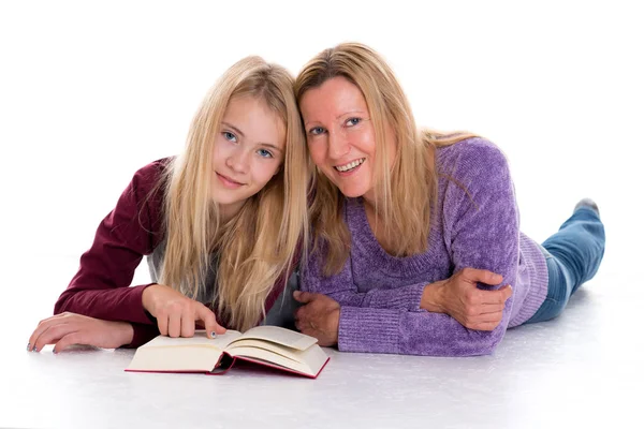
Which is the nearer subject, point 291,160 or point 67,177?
point 291,160

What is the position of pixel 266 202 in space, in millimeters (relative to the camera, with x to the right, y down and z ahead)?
(-172, -38, 2732)

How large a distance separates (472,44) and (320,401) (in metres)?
3.10

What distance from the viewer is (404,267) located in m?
2.68

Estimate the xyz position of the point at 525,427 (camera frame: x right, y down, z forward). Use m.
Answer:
(0.45, 0.47, 1.93)

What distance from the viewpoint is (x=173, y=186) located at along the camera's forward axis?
263cm

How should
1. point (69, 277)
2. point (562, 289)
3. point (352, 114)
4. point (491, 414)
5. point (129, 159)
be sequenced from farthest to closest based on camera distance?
point (129, 159) > point (69, 277) > point (562, 289) > point (352, 114) > point (491, 414)

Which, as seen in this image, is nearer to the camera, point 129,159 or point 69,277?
point 69,277

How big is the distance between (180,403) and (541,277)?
1.54 m

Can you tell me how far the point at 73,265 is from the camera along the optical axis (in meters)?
4.42

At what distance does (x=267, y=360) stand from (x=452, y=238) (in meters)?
0.68

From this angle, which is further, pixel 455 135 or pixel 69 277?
pixel 69 277

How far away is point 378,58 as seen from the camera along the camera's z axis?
2.55m

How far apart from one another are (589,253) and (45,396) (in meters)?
2.28

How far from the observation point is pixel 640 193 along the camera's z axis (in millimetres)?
5098

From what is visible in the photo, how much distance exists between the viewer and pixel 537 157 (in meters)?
5.00

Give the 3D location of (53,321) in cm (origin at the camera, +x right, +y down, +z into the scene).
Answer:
(-75, 30, 246)

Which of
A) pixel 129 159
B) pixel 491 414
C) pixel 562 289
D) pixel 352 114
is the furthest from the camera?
pixel 129 159

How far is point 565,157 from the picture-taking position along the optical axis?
5.02 meters

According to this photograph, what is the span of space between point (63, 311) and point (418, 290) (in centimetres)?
104

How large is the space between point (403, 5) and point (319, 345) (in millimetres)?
2582

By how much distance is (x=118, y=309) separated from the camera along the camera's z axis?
2.48 m

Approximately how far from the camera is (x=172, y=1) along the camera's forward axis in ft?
15.4
